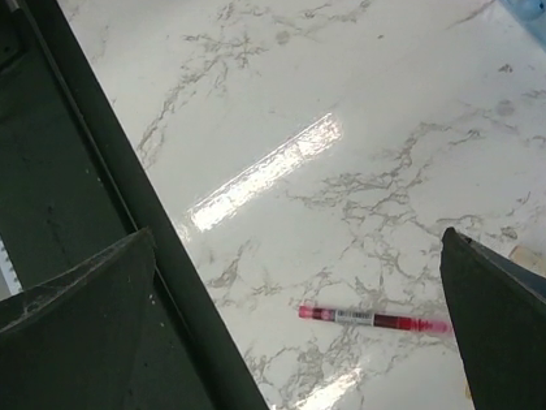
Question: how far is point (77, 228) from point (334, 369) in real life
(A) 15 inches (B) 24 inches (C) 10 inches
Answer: C

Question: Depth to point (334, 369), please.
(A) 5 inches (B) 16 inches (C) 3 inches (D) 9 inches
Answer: B

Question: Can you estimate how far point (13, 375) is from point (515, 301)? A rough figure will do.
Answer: 3 inches

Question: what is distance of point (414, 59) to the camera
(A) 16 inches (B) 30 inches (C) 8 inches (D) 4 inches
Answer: A

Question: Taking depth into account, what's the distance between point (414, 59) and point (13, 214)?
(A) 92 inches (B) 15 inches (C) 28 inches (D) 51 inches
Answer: B

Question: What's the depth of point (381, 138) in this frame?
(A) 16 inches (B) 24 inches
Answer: A

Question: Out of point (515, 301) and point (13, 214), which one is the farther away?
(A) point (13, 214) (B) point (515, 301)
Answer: A

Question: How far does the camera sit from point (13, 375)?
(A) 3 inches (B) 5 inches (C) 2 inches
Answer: A

